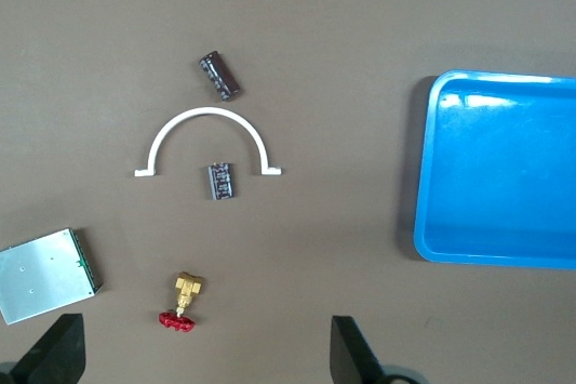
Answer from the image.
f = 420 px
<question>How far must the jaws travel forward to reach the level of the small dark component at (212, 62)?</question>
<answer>40.4 cm</answer>
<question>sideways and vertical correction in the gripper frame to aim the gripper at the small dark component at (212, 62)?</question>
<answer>left by 1.8 cm / up by 18.2 cm</answer>
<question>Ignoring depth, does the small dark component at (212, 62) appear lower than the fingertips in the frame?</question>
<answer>no</answer>
